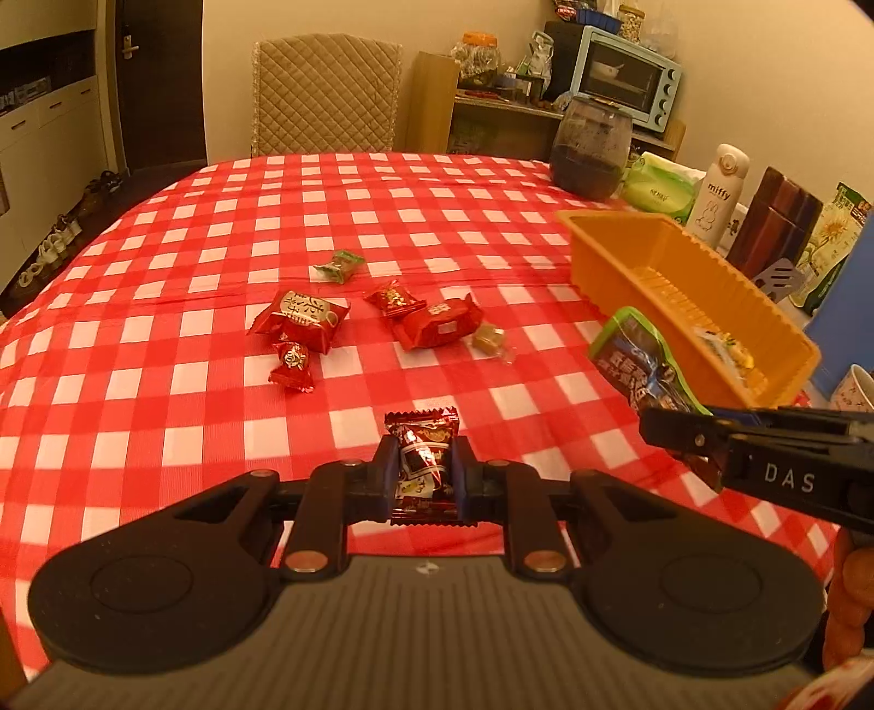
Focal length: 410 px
Please say whether the white bottle appears left or right of the small red candy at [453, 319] in the photo.
A) right
B) left

A

To place the white bottle at the small red candy, would a person move it down or up in the picture?
A) up
B) down

B

in this photo, which way does the orange bin at [638, 260] have to slide to end up at the small red candy: right or left?
A) right
B) left

B

is the small red candy more than 16 millimeters across
A) No
B) Yes

B

Does moving the orange bin at [638, 260] to where the small red candy is mean moving it farther from the camera or closer to the camera?
A) closer
B) farther

A

If the small red candy is the reference, is the white bottle farther from the camera or closer?
A) closer
B) farther

B

